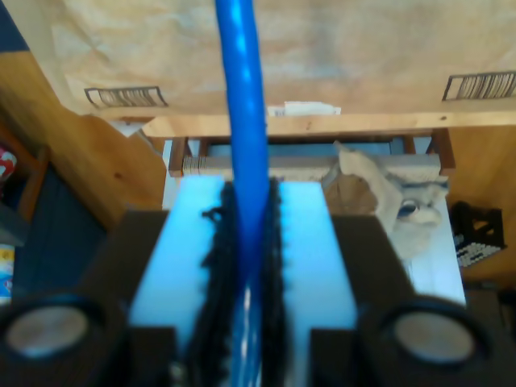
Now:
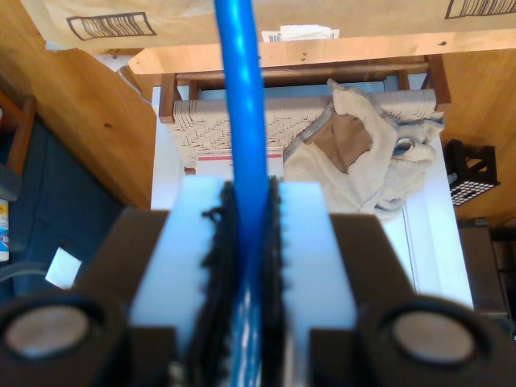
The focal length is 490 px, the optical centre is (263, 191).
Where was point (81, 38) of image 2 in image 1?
[96, 107]
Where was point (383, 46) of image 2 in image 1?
[385, 119]
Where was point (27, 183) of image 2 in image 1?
[35, 230]
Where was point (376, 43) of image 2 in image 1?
[378, 116]
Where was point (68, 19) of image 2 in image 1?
[86, 90]
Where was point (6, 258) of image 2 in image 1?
[8, 305]
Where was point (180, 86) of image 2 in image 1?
[191, 141]
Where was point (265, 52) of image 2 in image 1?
[271, 122]
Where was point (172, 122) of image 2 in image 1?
[181, 176]
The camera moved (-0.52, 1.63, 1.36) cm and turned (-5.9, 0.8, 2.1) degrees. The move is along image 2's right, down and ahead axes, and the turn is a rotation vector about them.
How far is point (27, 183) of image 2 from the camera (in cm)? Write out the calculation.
In image 1: (35, 230)
Lens distortion: small
Corrected for the turn = (35, 230) rotated by (5.9, -0.8, -2.1) degrees = (28, 188)
Disparity in y = 188 - 183 = 5 px, too small to triangulate
Depth by eye: about 214.1 cm
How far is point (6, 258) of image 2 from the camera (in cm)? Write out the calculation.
In image 1: (8, 305)
Lens distortion: small
Corrected for the turn = (8, 305) rotated by (5.9, -0.8, -2.1) degrees = (8, 263)
Disparity in y = 263 - 258 = 5 px, too small to triangulate
Depth by eye: about 191.5 cm
